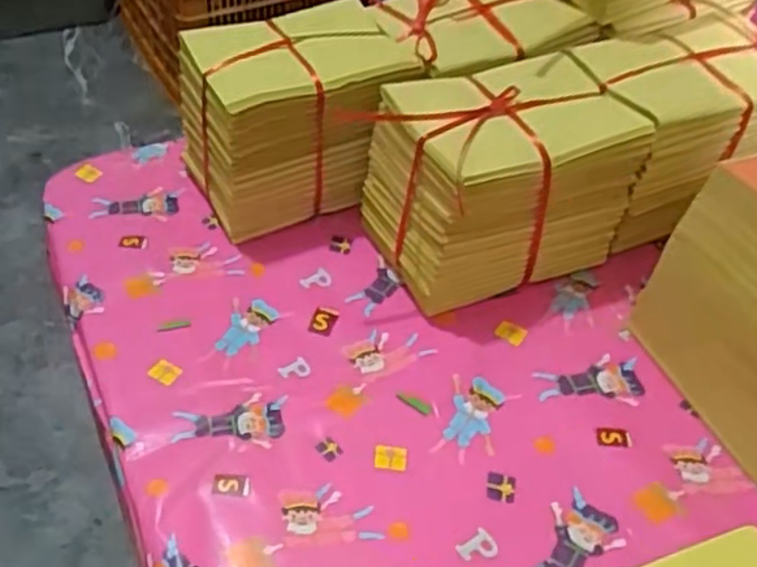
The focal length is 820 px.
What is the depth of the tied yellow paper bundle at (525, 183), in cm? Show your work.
Edge pixels: (363, 183), (637, 183)
True span ~ 21.1 cm
Span in the image = 637 - 363 = 274 px
Distance = focal length * true span / span in the image = 820 * 21.1 / 274 = 63.1 cm
